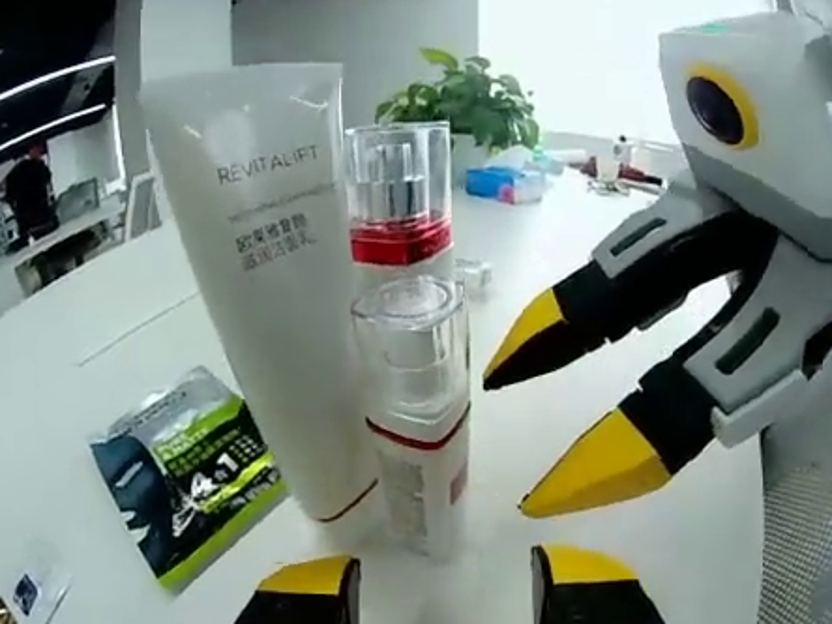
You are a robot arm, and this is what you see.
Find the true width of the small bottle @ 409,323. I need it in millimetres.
About 31 millimetres
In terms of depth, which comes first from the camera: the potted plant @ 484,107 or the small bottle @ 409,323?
The small bottle
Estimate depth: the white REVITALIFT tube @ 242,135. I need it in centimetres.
About 7 centimetres
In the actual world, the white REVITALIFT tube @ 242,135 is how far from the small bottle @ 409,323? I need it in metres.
About 0.06 metres
